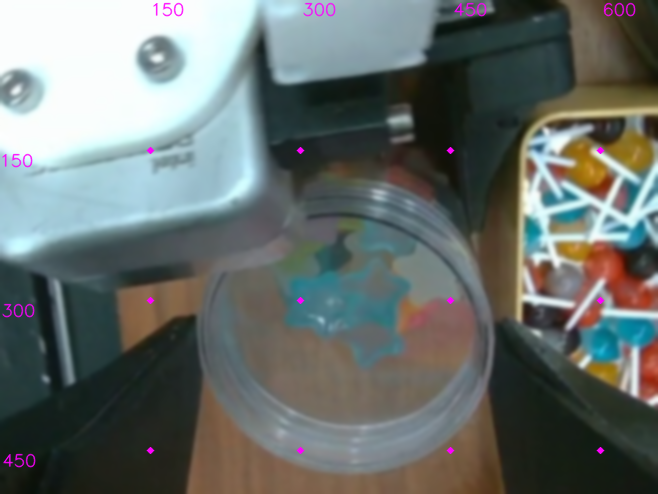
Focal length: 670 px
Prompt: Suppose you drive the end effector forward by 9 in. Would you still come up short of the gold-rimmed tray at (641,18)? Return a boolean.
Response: false

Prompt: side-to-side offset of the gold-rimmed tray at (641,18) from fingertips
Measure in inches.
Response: 3.5 right

